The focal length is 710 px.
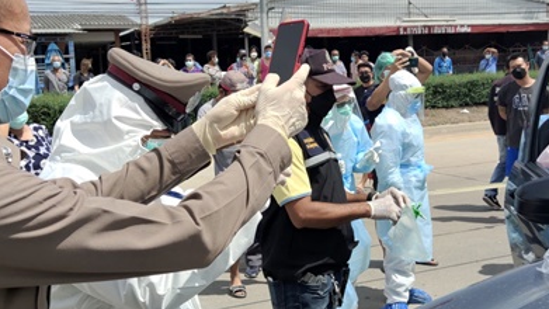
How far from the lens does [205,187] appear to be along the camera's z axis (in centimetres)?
148

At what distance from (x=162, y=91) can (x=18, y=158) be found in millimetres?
856

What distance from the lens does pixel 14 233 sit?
4.26ft

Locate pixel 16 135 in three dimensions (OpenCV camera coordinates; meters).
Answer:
(-1.72, -0.13, 4.84)

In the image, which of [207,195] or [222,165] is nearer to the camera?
[207,195]

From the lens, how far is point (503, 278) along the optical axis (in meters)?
2.17

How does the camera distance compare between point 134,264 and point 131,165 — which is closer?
point 134,264

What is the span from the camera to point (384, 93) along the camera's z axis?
720 cm

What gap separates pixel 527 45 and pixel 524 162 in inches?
1586

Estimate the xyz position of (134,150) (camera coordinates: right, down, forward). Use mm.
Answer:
(-464, -11, 2381)

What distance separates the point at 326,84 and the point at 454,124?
1440 centimetres

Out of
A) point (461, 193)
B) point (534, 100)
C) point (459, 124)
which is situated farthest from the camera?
point (459, 124)

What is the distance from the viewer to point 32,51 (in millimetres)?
1832

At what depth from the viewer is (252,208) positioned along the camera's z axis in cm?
150

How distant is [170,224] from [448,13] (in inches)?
1711

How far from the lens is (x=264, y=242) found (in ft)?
10.8

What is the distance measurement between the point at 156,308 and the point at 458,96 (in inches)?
696

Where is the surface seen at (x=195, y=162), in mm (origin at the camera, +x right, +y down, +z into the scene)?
(-221, 22, 2015)

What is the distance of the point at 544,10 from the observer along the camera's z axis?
43.7 meters

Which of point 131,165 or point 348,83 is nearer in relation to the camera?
point 131,165

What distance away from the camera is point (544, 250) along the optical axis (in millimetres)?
2997

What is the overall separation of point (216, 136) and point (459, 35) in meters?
40.1

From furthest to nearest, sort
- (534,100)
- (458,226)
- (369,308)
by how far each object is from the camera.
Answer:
(458,226)
(369,308)
(534,100)
